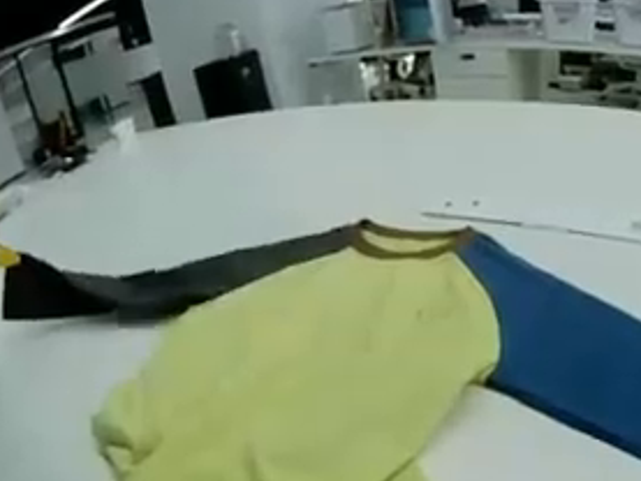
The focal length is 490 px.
In three-dimensional space, how far apart are the point at [75, 84] and the point at [625, 130]? [cm] It comes to 654.1 centimeters.
How far off is the point at [512, 163] from whoever took this picture? [cm] Looks like 68.7 centimeters.
Find the distance between the point at [75, 84] and the camera. [cm] Roughly 572.3 centimeters from the viewpoint.
